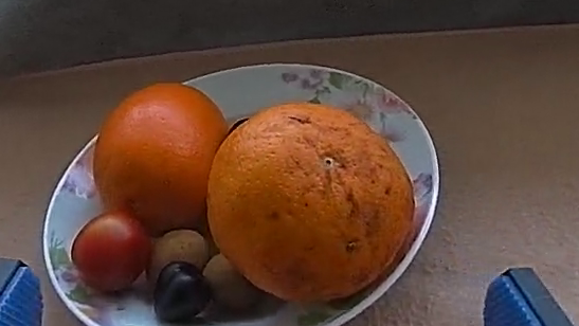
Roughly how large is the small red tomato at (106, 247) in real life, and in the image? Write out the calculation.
Real size: about 3.0 cm
Edges: (84, 225), (137, 279)
Size in the image = sqrt((137 - 84)^2 + (279 - 225)^2) = 76 px
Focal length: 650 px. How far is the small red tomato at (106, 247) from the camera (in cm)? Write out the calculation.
Depth = focal length * real size / size in the image = 650 * 3.0 / 76 = 25.7 cm
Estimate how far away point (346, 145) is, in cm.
22.0
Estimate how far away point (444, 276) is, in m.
0.251
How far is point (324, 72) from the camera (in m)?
0.338
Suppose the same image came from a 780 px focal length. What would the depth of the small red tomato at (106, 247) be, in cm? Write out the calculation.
Depth = focal length * real size / size in the image = 780 * 3.0 / 76 = 30.8 cm
